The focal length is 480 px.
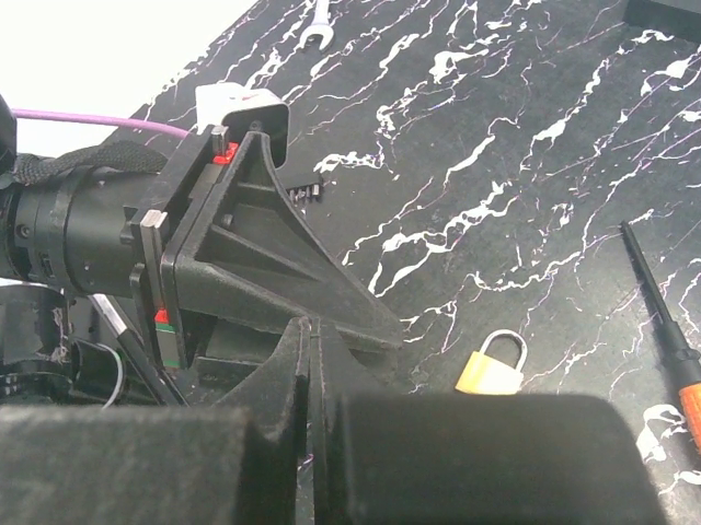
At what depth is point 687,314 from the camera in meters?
0.330

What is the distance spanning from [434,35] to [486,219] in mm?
215

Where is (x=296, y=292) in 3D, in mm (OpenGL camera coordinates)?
(-20, -11, -173)

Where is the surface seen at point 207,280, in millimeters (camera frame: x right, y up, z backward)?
(-47, -6, -153)

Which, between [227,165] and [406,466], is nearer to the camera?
[406,466]

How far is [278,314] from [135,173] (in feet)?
0.306

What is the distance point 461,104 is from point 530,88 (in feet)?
0.196

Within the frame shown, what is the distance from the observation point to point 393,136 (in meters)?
0.443

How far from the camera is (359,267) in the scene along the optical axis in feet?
1.301

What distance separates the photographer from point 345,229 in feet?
1.359

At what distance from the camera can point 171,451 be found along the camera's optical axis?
0.031 metres

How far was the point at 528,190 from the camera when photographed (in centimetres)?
39.1

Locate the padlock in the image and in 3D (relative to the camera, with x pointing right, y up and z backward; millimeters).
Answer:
(490, 375), at (94, -77, -328)

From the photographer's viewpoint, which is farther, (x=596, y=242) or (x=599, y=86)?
(x=599, y=86)

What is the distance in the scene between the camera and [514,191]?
0.394m

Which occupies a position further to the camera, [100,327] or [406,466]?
[100,327]

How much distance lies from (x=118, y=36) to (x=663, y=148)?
1.854 feet

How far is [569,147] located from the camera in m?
0.399
